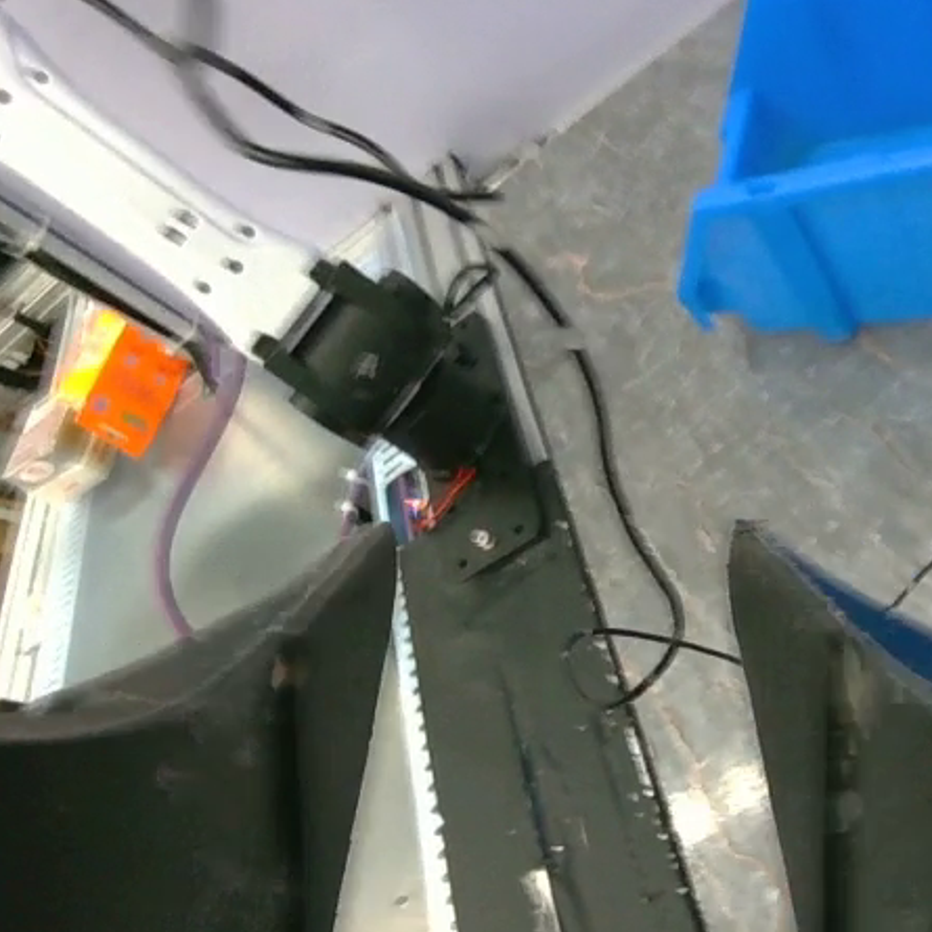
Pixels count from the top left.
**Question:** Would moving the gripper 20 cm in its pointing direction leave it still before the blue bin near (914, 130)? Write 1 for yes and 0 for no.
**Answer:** 1

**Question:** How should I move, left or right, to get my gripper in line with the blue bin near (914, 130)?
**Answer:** right

